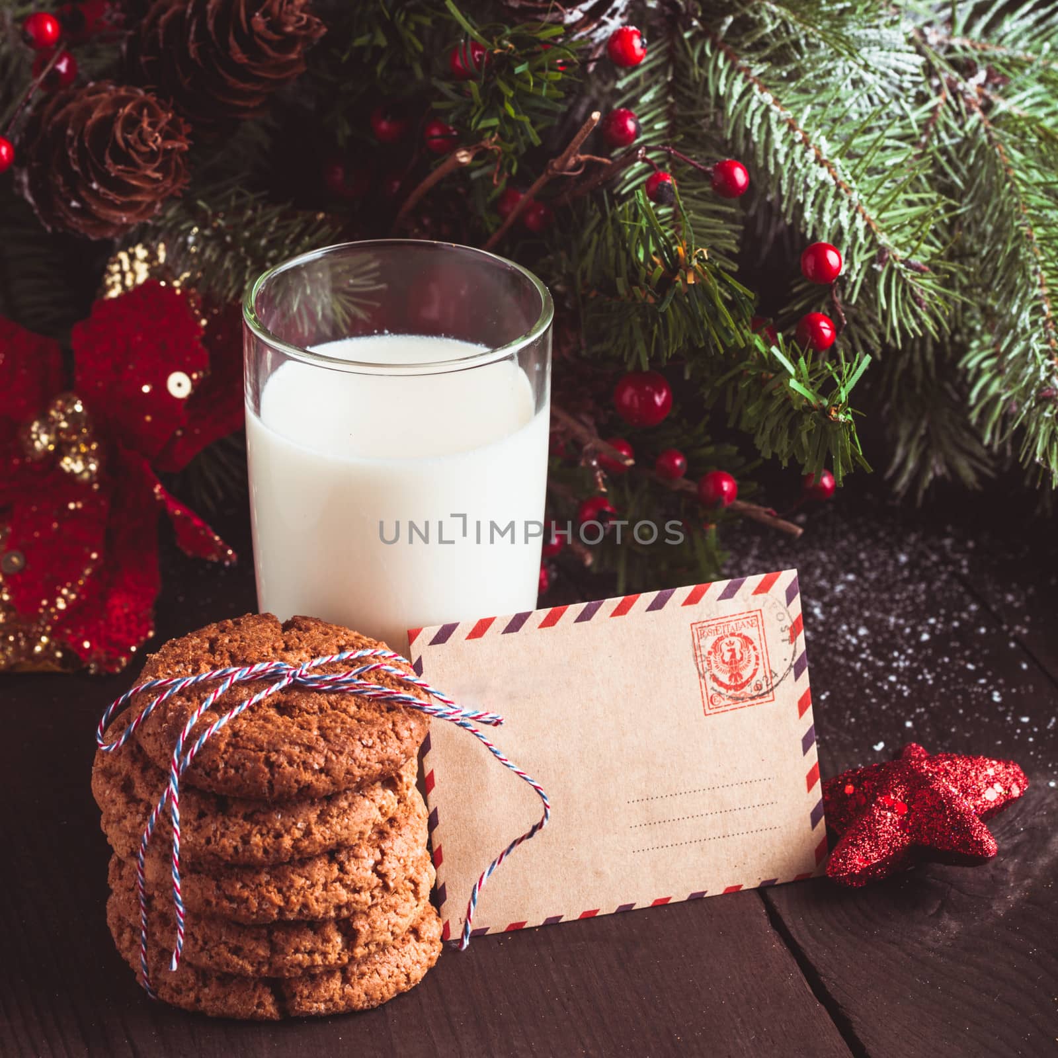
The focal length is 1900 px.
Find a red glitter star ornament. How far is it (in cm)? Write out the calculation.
Pixel: (916, 811)
Opposite edges: (840, 834), (1026, 779)
Apparent size = √((1026 - 840)² + (834 - 779)²) = 194 px
Physical size ≈ 4.9 cm
Distance from the camera = focal length · physical size / apparent size = 1900 · 4.9 / 194 = 48.0 cm
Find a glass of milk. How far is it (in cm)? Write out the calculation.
Pixel: (396, 436)
Opposite edges: (393, 649), (399, 239)
Apparent size = √((399 - 393)² + (649 - 239)²) = 410 px
Physical size ≈ 10.4 cm
Distance from the camera = focal length · physical size / apparent size = 1900 · 10.4 / 410 = 48.2 cm
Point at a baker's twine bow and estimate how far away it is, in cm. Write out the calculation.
Pixel: (276, 685)
Opposite edges: (105, 751), (502, 717)
Apparent size = √((502 - 105)² + (751 - 717)²) = 398 px
Physical size ≈ 9.2 cm
Distance from the camera = focal length · physical size / apparent size = 1900 · 9.2 / 398 = 43.9 cm
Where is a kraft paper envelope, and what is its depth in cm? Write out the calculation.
Pixel: (624, 754)
Opposite edges: (431, 811), (809, 699)
Apparent size = √((809 - 431)² + (811 - 699)²) = 394 px
Physical size ≈ 9.9 cm
Distance from the camera = focal length · physical size / apparent size = 1900 · 9.9 / 394 = 47.7 cm
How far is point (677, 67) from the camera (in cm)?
53.3
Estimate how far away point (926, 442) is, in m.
0.608
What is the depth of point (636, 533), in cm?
58.0
